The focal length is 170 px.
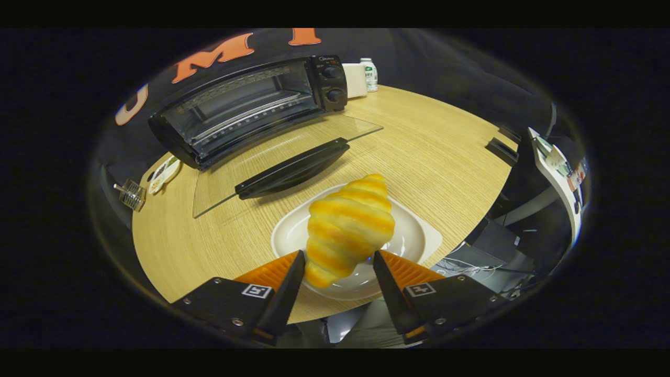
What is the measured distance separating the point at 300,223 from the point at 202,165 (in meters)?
0.27

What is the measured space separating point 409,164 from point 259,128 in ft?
0.94

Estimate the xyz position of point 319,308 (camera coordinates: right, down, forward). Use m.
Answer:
(-0.020, 0.129, 0.134)

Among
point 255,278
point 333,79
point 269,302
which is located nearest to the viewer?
point 269,302

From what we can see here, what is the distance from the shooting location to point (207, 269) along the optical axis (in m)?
0.16

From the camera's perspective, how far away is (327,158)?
212 millimetres

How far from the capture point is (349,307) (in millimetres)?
134

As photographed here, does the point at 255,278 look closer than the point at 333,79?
Yes

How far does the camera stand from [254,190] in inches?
7.49

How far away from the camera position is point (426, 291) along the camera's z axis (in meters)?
0.07

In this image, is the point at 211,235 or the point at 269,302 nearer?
the point at 269,302

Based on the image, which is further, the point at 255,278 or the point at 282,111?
the point at 282,111

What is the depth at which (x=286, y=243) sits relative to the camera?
0.564 ft

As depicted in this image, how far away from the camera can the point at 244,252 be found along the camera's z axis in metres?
0.18

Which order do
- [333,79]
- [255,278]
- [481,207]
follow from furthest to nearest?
[333,79] > [481,207] > [255,278]

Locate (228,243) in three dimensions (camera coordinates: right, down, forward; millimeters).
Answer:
(-145, 72, 183)

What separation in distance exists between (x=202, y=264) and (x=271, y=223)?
0.13 meters

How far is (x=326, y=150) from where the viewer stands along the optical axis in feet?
0.67

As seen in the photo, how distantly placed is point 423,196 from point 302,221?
155 millimetres

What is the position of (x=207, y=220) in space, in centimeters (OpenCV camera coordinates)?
(-20.1, 4.4, 20.2)

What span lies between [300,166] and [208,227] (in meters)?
0.17

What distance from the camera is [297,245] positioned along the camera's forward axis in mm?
169

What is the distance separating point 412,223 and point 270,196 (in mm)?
182
